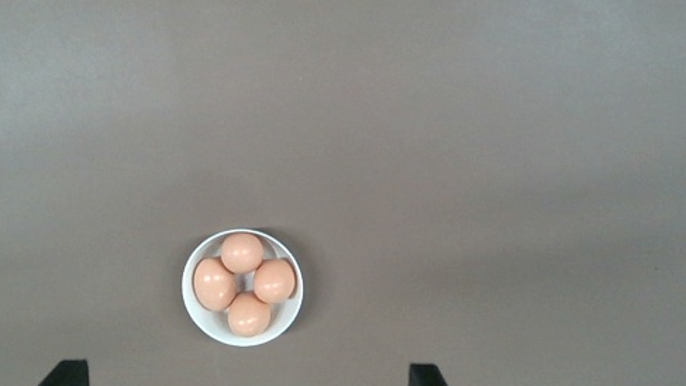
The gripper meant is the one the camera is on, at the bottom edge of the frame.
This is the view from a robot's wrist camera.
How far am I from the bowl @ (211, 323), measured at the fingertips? 15.6 inches.
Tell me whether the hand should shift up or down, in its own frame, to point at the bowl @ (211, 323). Down.
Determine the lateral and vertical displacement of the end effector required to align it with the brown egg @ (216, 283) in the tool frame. 2.2 inches to the left, then 3.4 inches down.
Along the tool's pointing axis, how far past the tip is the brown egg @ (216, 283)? 14.2 inches.
